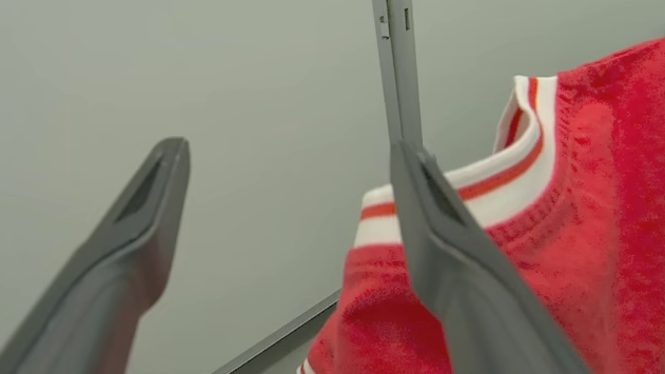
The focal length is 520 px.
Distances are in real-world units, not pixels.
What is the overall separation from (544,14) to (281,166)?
655 mm

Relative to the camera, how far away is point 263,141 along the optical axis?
2.330 ft

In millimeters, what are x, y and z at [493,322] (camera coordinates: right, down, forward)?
(22, 18, 76)

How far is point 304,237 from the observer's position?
2.670 feet

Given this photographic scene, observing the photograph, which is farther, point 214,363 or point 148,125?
point 214,363

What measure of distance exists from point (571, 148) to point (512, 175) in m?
0.026

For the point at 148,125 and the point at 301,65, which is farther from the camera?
the point at 301,65

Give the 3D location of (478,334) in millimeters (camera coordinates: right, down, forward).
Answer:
(20, 20, 76)

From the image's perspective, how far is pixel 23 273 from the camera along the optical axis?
21.95 inches

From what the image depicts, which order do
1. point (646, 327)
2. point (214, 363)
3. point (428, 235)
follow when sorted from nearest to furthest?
point (428, 235)
point (646, 327)
point (214, 363)

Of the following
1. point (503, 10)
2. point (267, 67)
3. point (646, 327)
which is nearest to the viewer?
point (646, 327)

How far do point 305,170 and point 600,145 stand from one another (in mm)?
620

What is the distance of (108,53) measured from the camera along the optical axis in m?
0.534

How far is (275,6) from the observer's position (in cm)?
65.2

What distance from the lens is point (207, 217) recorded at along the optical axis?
2.266 feet

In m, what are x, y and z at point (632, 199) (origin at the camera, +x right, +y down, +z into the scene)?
(0.089, 0.003, 0.164)

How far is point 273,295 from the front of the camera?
0.812 metres

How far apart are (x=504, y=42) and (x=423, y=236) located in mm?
985

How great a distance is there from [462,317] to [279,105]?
0.647 m

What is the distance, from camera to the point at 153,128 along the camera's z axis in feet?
1.963

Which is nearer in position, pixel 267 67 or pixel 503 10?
pixel 267 67

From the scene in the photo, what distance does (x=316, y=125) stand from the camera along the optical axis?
761mm

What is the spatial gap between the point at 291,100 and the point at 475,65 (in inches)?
16.09
